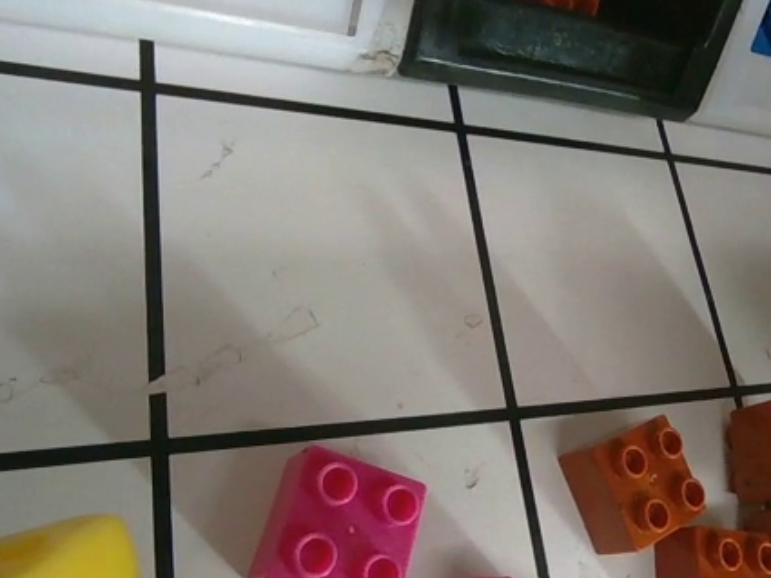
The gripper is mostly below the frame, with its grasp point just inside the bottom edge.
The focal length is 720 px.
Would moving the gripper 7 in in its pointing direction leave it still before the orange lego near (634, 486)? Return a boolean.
false
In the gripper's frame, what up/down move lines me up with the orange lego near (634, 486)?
down: 2.8 in
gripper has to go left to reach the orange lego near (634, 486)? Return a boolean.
false
